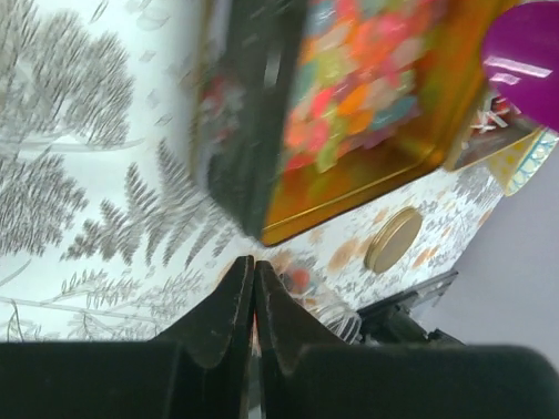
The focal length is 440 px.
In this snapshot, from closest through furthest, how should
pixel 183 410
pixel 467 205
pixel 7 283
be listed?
pixel 183 410 → pixel 7 283 → pixel 467 205

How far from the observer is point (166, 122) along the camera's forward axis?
0.19 meters

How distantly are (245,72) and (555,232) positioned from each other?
2.578ft

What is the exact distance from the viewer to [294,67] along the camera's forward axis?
0.484 feet

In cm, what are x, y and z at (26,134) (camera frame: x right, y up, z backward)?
(-9.1, 2.7, -15.1)

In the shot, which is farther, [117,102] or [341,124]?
[341,124]

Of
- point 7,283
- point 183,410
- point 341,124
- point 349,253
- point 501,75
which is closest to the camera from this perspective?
point 183,410

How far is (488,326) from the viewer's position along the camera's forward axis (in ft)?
2.81

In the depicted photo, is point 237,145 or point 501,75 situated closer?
point 237,145

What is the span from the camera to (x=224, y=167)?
19.6cm

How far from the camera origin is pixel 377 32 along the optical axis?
238 mm

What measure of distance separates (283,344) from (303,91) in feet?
0.55

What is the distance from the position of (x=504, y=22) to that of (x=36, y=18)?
0.671 feet

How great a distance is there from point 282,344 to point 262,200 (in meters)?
0.11

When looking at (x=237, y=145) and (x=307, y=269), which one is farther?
(x=307, y=269)

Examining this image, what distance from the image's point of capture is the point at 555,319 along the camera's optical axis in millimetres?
783

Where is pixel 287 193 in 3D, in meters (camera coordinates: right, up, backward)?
(0.004, 0.009, -0.238)

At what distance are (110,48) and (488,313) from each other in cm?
87.7

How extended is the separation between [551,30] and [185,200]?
191 millimetres

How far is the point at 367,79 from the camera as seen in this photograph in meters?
0.26

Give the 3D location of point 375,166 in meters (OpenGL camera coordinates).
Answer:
(0.061, 0.027, -0.282)

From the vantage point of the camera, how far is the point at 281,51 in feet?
0.49

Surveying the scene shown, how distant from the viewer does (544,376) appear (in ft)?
0.11
